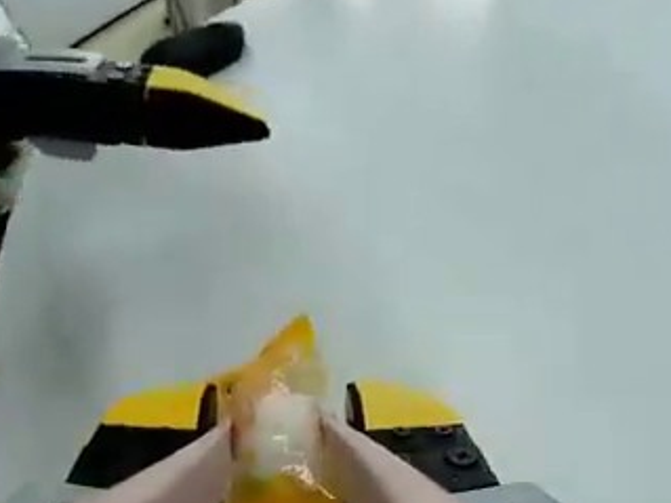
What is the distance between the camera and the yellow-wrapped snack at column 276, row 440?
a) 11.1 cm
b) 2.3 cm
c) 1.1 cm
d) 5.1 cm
a)
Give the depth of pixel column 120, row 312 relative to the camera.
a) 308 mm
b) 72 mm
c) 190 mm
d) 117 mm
c)
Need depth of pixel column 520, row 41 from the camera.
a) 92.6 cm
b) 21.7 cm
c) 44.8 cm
b)
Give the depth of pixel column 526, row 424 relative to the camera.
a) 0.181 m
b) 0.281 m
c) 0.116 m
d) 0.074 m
c)
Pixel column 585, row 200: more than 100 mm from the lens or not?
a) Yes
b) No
a)
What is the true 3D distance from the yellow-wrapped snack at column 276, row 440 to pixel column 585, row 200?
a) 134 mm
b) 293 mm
a)
